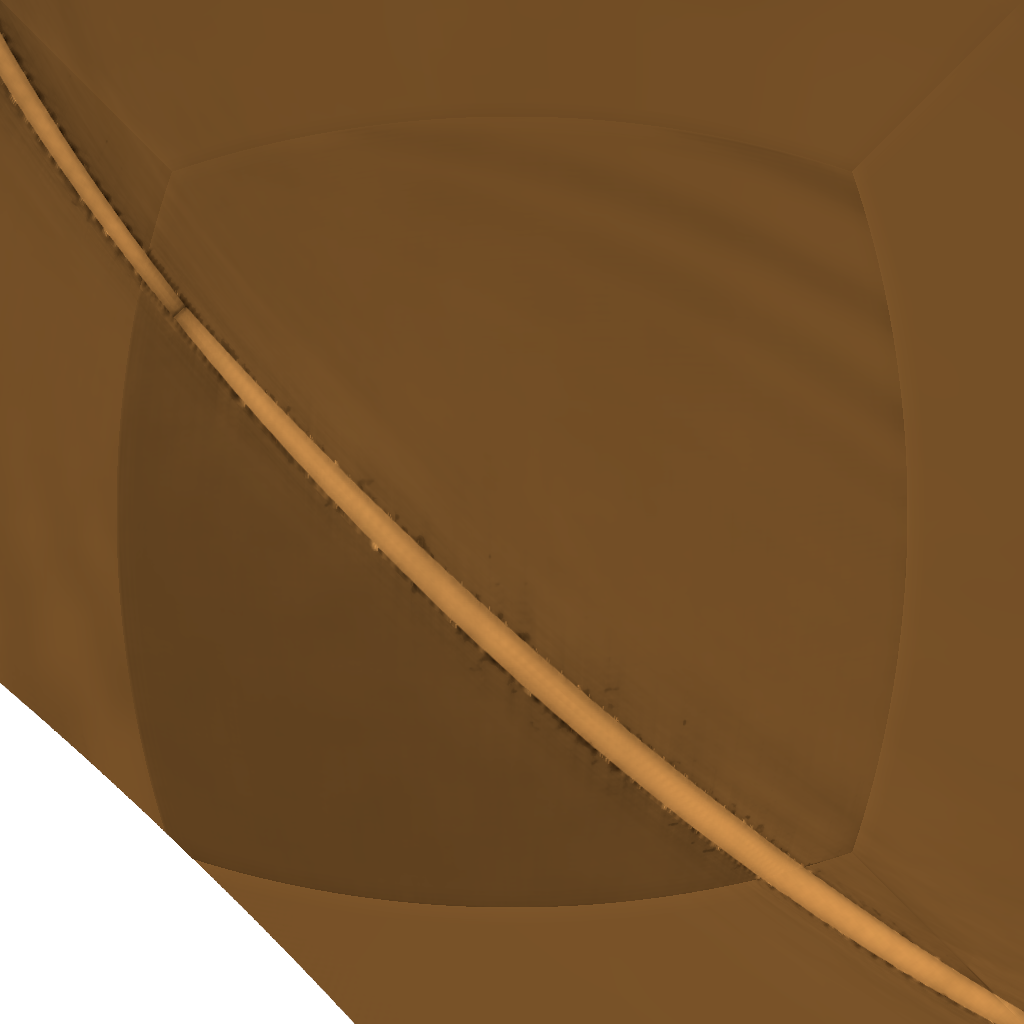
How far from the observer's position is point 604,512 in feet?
0.54

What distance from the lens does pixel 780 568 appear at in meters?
0.11

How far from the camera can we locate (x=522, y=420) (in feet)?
0.51

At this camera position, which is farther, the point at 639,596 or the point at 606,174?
the point at 639,596

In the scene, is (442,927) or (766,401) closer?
(442,927)

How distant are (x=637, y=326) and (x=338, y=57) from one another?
0.09 m

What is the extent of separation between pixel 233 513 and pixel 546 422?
0.10 m

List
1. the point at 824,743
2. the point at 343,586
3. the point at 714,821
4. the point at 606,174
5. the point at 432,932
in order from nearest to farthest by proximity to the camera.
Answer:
1. the point at 432,932
2. the point at 606,174
3. the point at 343,586
4. the point at 824,743
5. the point at 714,821

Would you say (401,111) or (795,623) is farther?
(795,623)

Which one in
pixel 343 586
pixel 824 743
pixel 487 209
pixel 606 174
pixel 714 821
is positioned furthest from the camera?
pixel 714 821

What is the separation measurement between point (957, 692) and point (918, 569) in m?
0.04

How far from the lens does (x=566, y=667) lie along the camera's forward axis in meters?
0.77

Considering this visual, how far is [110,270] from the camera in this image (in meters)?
0.19

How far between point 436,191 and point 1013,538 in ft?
0.40

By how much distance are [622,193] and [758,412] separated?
42 mm

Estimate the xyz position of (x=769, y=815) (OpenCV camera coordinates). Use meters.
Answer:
(0.298, 0.352, 0.457)

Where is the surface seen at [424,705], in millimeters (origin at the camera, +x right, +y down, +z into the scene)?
(-13, 28, 69)

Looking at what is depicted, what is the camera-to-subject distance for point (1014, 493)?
0.04 metres

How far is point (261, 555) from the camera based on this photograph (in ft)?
0.20

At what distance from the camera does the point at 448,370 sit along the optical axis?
0.17 meters

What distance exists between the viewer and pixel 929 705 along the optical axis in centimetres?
9.0

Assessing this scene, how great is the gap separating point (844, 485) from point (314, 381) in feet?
1.45

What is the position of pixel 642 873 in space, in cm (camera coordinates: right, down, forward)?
(2.2, 6.2, 6.9)
